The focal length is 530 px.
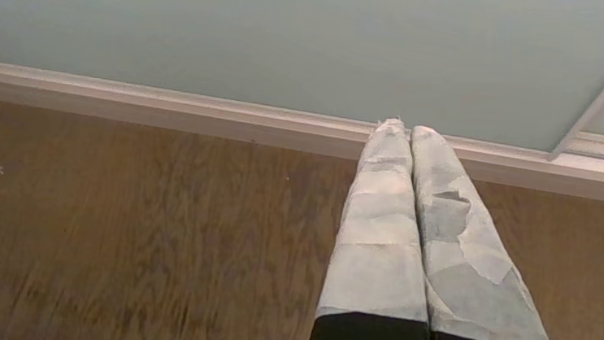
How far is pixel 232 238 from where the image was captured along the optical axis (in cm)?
72.8

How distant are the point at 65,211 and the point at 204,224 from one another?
193mm

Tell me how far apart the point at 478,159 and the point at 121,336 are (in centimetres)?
52.6

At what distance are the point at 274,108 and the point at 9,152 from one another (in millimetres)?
392

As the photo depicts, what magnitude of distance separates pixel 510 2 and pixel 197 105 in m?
0.439

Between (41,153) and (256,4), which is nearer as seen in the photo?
(256,4)

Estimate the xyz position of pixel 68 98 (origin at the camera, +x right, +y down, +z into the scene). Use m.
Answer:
(-0.334, -0.104, 0.794)

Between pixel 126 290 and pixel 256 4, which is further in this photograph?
pixel 126 290

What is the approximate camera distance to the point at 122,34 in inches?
25.46

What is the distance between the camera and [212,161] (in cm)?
77.9

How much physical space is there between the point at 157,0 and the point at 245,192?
11.39 inches

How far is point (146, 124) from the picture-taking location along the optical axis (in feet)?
2.648

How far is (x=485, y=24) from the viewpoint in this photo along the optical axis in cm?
50.9

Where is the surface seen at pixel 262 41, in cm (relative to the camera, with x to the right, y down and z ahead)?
(-4.4, -14.6, 60.3)

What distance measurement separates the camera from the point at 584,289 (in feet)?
2.223

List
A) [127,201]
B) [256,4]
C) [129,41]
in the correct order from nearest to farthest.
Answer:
[256,4]
[129,41]
[127,201]

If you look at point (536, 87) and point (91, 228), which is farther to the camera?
point (91, 228)

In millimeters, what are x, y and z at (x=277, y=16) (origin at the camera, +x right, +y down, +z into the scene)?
(-24, -162, 559)

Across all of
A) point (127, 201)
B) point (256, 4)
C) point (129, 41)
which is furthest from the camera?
point (127, 201)

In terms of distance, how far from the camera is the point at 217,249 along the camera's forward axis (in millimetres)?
724

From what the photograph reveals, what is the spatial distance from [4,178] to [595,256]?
840 mm

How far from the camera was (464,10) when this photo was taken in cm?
49.7

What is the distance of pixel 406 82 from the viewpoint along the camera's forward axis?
620mm
